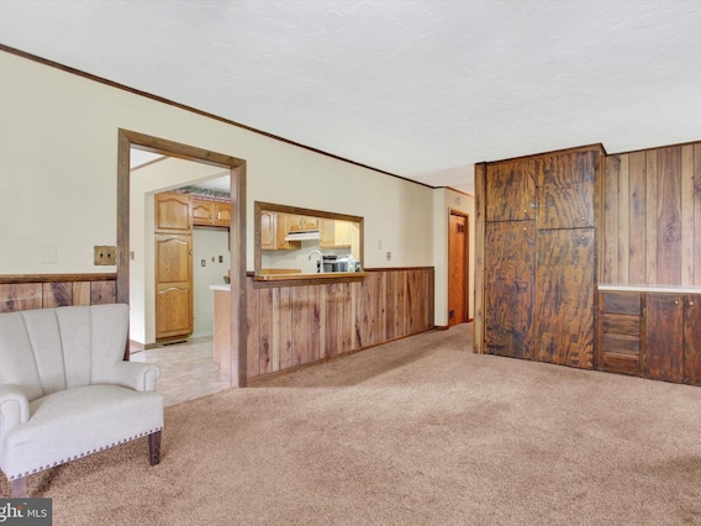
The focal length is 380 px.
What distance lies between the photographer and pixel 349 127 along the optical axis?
354cm

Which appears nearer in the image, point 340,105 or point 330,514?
point 330,514

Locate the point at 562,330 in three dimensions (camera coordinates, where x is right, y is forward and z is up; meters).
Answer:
(2.38, 4.15, -0.76)

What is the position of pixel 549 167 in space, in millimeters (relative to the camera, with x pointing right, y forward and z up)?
(2294, 4248, 1098)

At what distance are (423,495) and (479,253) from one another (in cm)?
342

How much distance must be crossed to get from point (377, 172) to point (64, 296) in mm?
3807

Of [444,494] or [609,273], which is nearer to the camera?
[444,494]

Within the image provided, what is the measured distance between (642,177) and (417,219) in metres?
2.91

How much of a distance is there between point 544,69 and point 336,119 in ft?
5.47

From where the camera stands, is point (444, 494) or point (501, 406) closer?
point (444, 494)

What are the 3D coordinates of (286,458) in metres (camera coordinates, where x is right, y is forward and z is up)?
(-0.37, 2.22, -1.15)

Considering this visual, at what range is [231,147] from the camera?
3.45m

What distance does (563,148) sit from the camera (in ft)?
13.6

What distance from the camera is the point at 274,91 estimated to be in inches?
111

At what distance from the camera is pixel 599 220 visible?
410 centimetres

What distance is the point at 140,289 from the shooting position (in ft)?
16.9

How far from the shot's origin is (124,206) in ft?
9.12

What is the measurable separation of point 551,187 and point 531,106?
4.97ft

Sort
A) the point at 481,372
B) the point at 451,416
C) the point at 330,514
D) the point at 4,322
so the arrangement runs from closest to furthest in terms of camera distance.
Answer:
the point at 330,514
the point at 4,322
the point at 451,416
the point at 481,372

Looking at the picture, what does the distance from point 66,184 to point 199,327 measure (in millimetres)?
4302

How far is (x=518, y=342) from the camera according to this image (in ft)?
14.6

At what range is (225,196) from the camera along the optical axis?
250 inches

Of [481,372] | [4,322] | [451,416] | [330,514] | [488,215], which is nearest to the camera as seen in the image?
[330,514]
